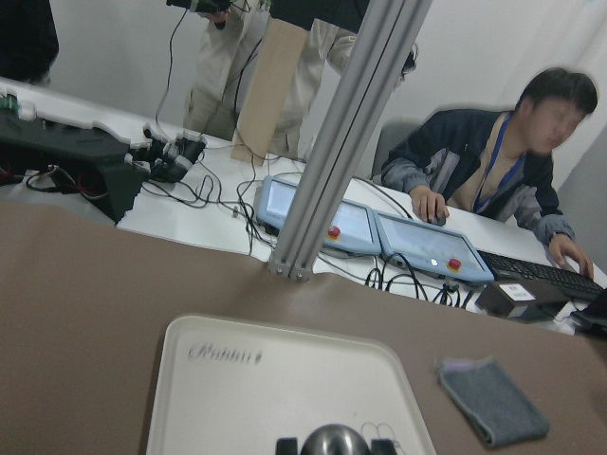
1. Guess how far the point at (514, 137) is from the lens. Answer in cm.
142.6
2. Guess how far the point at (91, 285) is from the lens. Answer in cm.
53.8
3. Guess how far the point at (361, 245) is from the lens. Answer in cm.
101.5
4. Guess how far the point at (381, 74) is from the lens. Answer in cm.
53.3
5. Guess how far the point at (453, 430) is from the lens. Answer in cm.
55.0
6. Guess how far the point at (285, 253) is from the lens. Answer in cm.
66.8
